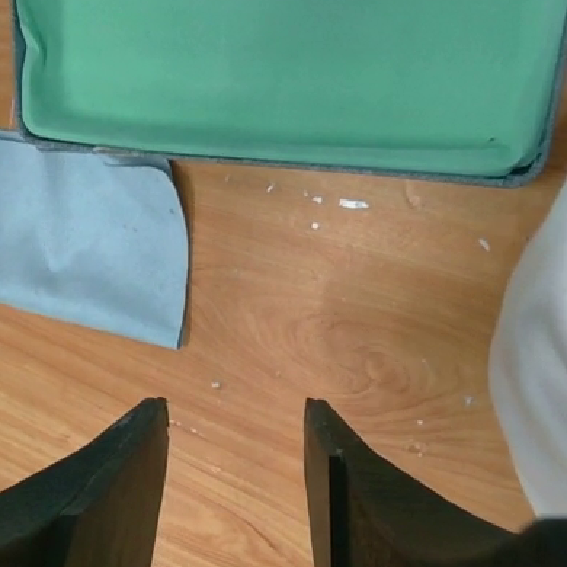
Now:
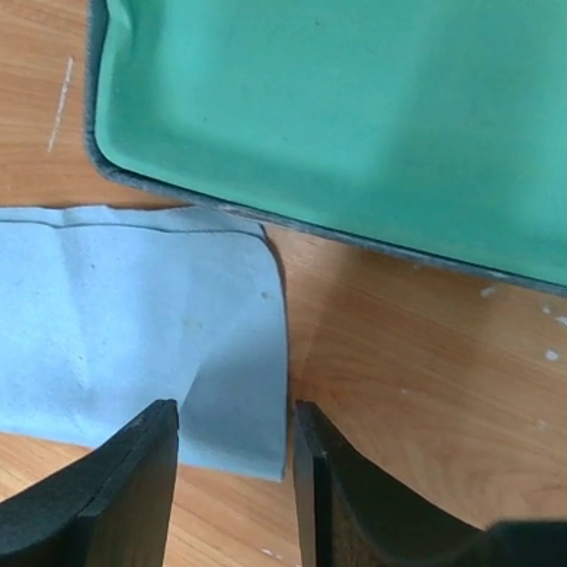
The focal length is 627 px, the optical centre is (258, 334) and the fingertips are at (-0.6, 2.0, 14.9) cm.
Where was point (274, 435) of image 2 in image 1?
[176, 314]
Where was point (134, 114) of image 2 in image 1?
[47, 103]
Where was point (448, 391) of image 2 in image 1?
[261, 265]
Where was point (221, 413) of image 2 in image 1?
[144, 297]
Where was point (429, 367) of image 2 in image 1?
[247, 249]
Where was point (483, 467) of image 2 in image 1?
[292, 318]
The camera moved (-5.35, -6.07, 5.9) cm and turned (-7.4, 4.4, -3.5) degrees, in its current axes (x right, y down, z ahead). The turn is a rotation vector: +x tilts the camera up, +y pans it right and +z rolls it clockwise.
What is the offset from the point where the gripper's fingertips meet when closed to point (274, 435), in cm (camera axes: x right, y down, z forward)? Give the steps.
In image 1: (176, 314)
Lens distortion: small
Corrected for the turn = (176, 314) rotated by (7.4, -4.4, 3.5) degrees = (129, 225)
Shift in y = 225 - 435 = -210 px
Pixels from centre = 225 - 334 = -109 px
Depth = (focal length · move down - pixels from centre · move ahead) / shift = (627 · (-6.07) - (-109) · 5.9) / (-210) = (-3805.89 - (-643.1)) / (-210) = -3162.79 / (-210) = 15.1 cm
Right of the camera = (x - centre x) · depth / focal length = (274 - 258) · 15.1 / 627 = 0.4 cm
Down from the camera = (y - centre y) · depth / focal length = (435 - 334) · 15.1 / 627 = 2.4 cm
From the fingertips = (right, down, depth) - fingertips = (0.4, 2.4, 15.1) - (-0.6, 2.0, 14.9) = (1.0, 0.4, 0.2) cm
Between the fingers? yes
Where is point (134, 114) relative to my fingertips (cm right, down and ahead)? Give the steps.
In image 1: (47, 103)
Lens distortion: small
Corrected for the turn = (47, 103) rotated by (7.4, -4.4, 3.5) degrees = (-5, -18)
Shift in x = -5 - 134 = -139 px
Pixels from centre = -5 - 258 = -263 px
Depth = (focal length · move right - pixels from centre · move ahead) / shift = (627 · (-5.35) - (-263) · 5.9) / (-139) = (-3354.45 - (-1551.7)) / (-139) = -1802.75 / (-139) = 13.0 cm
Right of the camera = (x - centre x) · depth / focal length = (134 - 258) · 13.0 / 627 = -2.6 cm
Down from the camera = (y - centre y) · depth / focal length = (114 - 334) · 13.0 / 627 = -4.6 cm
From the fingertips = (right, down, depth) - fingertips = (-2.6, -4.6, 13.0) - (-0.6, 2.0, 14.9) = (-2.0, -6.6, -1.9) cm
Between the fingers? no
